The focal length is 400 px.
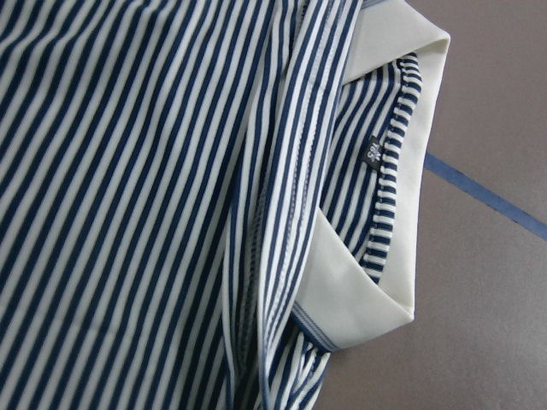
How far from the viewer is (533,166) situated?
264 millimetres

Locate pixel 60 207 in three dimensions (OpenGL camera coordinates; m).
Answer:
(-0.080, -0.002, -0.147)

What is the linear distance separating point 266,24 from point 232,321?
0.140m

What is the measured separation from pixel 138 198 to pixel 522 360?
0.230 meters

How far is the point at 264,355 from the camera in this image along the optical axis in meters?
0.158

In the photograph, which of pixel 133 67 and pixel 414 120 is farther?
pixel 414 120

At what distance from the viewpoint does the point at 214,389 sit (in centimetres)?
15.6

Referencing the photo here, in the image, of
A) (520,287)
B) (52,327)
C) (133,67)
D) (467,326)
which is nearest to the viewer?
(52,327)

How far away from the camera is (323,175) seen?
0.608 feet

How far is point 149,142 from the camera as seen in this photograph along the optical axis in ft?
0.534

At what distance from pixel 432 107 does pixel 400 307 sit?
11.3 cm

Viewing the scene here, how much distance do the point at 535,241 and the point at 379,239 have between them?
13.1 cm

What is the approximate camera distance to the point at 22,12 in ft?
0.502

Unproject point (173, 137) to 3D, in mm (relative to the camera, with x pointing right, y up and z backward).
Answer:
(-42, 28, -166)

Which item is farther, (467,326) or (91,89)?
(467,326)

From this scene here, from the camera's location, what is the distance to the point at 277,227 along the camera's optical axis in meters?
0.167

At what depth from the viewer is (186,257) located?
16.1 centimetres

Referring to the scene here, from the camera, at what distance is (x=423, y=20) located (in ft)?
0.720

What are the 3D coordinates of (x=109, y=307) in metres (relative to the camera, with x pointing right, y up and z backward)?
(-0.061, -0.039, -0.147)

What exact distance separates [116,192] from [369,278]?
11.6 centimetres

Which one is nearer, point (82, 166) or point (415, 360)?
point (82, 166)

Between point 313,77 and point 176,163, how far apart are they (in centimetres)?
7.8

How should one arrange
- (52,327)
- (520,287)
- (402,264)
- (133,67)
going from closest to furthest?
(52,327), (133,67), (402,264), (520,287)
